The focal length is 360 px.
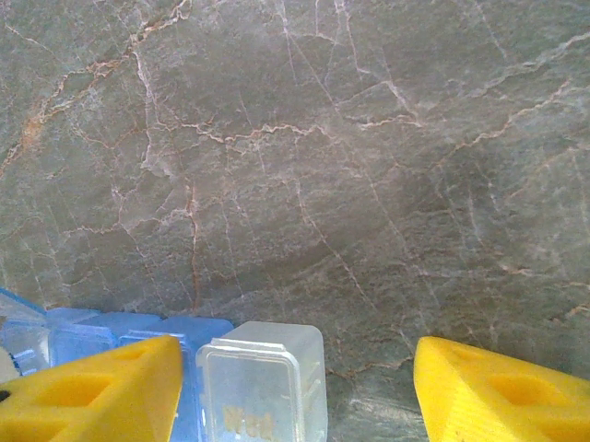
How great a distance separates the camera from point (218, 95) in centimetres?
11.1

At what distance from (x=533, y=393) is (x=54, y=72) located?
18.0 cm

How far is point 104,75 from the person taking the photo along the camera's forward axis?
0.421 feet

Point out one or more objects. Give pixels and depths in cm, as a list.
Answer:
- counter (368, 185): 9.5 cm

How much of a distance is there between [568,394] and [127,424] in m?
0.079

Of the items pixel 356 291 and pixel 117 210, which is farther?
pixel 117 210

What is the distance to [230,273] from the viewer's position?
0.114m

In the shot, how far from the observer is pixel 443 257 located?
0.090 meters

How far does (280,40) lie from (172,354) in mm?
88

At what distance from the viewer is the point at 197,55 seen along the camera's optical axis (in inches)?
4.44

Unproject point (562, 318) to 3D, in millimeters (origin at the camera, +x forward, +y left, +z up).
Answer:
(81, -60, -23)

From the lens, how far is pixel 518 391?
71 millimetres

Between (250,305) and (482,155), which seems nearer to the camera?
(482,155)

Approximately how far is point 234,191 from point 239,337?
43mm

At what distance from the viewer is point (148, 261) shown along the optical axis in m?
0.126

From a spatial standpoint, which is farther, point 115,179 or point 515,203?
point 115,179

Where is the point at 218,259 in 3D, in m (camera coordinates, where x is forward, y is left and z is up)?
(0.115, 0.025, -0.013)

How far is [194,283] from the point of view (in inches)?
4.70
